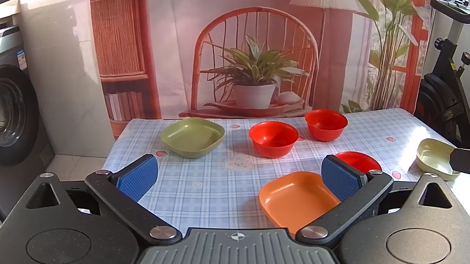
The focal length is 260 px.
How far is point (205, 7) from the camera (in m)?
0.734
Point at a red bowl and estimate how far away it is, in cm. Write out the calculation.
Position in the image: (274, 138)
Edge pixels: (252, 139), (297, 139)
Apparent size = 297 - 252 = 45 px
Actual size ~ 10.9 cm
Depth = focal length * actual size / apparent size = 260 * 10.9 / 45 = 63.0 cm
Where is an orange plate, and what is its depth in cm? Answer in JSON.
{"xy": [293, 199], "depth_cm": 46.0}
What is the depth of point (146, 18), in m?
0.727
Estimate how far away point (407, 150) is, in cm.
57.2
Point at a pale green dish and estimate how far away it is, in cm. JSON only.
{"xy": [433, 152], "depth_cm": 53.4}
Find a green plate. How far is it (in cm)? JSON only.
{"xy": [192, 137], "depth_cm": 67.0}
